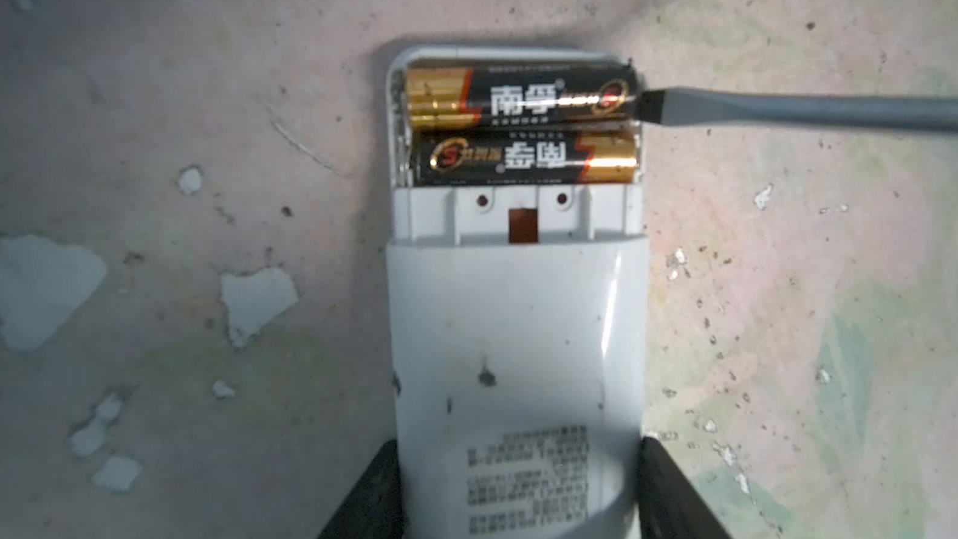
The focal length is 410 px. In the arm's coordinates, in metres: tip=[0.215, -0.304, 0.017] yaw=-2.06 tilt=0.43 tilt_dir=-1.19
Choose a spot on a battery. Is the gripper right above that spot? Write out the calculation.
Battery: pixel (499, 96)
Going straight down, the gripper lands at: (513, 457)
Gap right in the image ≈ -0.005 m
Gap up in the image ≈ 0.073 m
Image right, in the arm's axes = (cos(yaw), sin(yaw)) = (cos(-2.06), sin(-2.06)) = (-0.470, -0.883)
Image up, in the arm's axes = (-sin(yaw), cos(yaw)) = (0.883, -0.470)
Move = gap right × image right + gap up × image up = -0.005 × (-0.470, -0.883) + 0.073 × (0.883, -0.470) = (0.067, -0.030) m
Goal = tip + move = (0.215, -0.304) + (0.067, -0.030) = (0.282, -0.334) m
Distance to move = √(0.067² + (-0.030)²) = 0.073 m
Lined up (within 0.02 m)? 0.073 ≥ 0.02, so no
